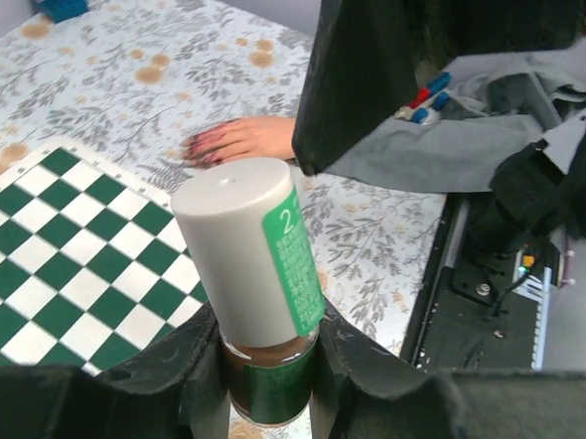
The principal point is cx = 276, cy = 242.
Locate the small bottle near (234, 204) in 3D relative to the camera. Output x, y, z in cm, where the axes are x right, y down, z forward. [-0.7, -0.6, 7.0]
